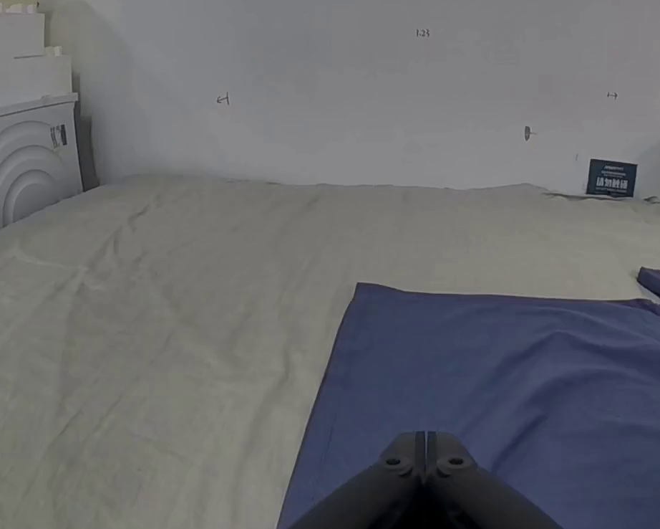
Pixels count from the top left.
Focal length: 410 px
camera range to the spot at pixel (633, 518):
8.1 inches
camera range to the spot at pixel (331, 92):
46.5 inches
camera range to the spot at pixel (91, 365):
16.7 inches
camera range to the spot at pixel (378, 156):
48.2 inches
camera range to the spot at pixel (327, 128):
48.3 inches
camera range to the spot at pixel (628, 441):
10.7 inches
